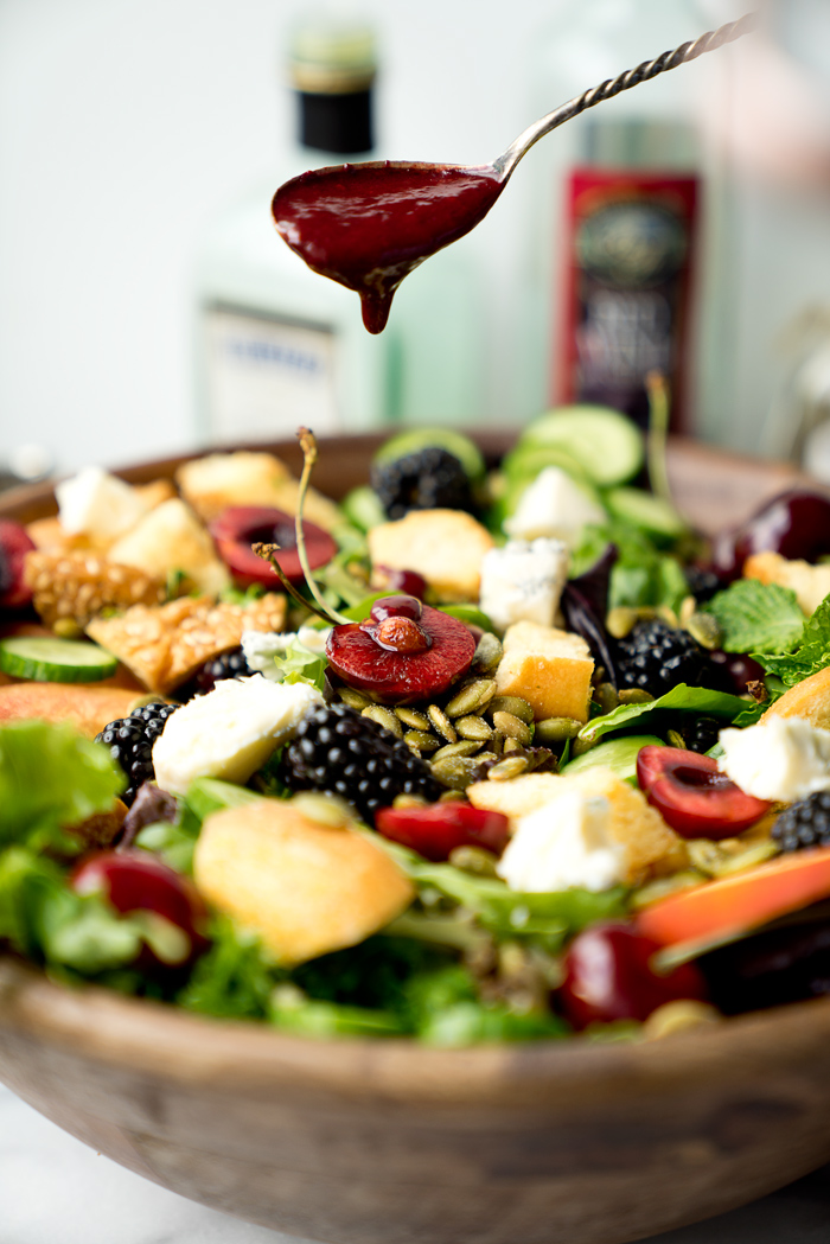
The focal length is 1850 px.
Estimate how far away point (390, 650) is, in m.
0.378
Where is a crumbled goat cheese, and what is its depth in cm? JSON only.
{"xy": [229, 731], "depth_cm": 35.6}
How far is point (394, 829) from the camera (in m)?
0.337
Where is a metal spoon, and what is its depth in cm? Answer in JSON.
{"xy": [425, 197], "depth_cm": 37.4}
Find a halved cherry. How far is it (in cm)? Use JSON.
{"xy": [620, 976], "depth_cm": 29.7}
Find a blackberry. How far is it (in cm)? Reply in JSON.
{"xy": [353, 760], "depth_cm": 34.6}
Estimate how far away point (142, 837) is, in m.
0.337
